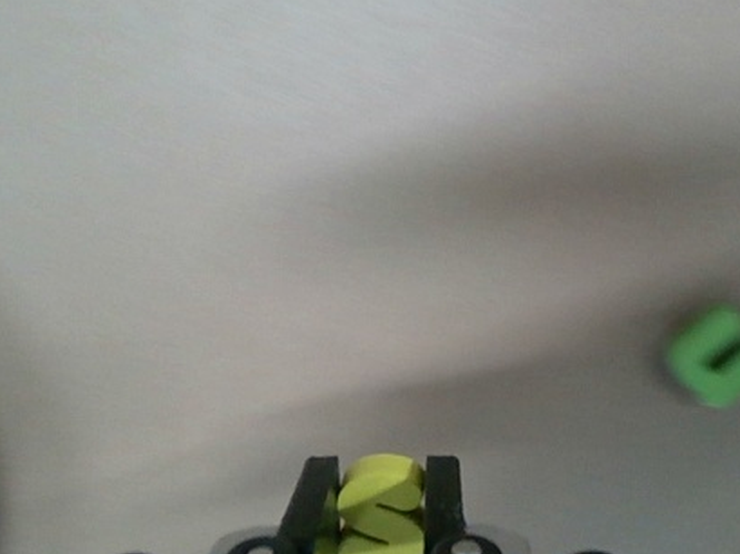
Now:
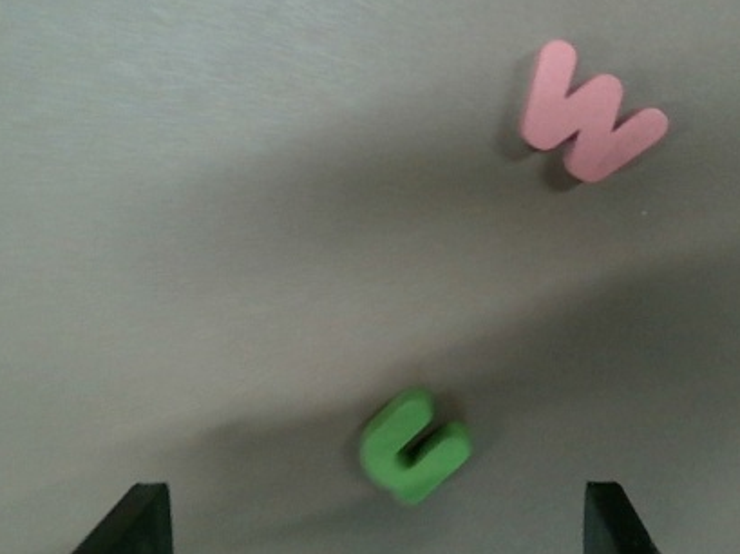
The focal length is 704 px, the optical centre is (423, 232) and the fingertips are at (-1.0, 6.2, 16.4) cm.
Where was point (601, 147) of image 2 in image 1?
out of view
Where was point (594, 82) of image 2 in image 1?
out of view
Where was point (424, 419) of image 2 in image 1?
[735, 328]
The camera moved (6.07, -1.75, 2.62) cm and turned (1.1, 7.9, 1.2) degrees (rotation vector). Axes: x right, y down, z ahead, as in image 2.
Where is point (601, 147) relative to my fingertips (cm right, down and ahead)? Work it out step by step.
Match in image 1: out of view, so can't triangulate
Estimated depth ~ 16.8 cm
Right of the camera = (x - centre x) * depth / focal length = (601 - 423) * 16.8 / 704 = 4.2 cm
Down from the camera = (y - centre y) * depth / focal length = (147 - 232) * 16.8 / 704 = -2.0 cm
Offset = (right, down, depth) - fingertips = (4.2, -2.0, 16.8) - (-1.0, 6.2, 16.4) = (5.2, -8.2, 0.4) cm
Would the fingertips close on that exact spot? no
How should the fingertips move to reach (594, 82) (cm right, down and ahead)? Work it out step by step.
Match in image 1: out of view, so can't triangulate
Estimated depth ~ 16.5 cm
Right of the camera = (x - centre x) * depth / focal length = (594 - 423) * 16.5 / 704 = 4.0 cm
Down from the camera = (y - centre y) * depth / focal length = (82 - 232) * 16.5 / 704 = -3.5 cm
Offset = (right, down, depth) - fingertips = (4.0, -3.5, 16.5) - (-1.0, 6.2, 16.4) = (5.0, -9.7, 0.1) cm
Would the fingertips close on that exact spot? no
